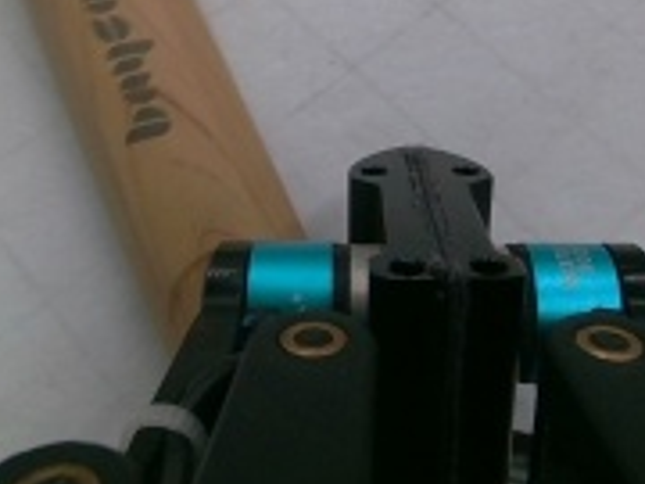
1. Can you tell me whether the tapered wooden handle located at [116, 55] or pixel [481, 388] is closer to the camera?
pixel [481, 388]
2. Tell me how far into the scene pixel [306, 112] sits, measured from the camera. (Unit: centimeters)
12.5
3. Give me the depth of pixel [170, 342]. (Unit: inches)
4.0
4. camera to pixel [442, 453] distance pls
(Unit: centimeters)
7.7
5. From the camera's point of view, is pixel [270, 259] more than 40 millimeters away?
yes
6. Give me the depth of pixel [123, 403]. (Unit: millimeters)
108
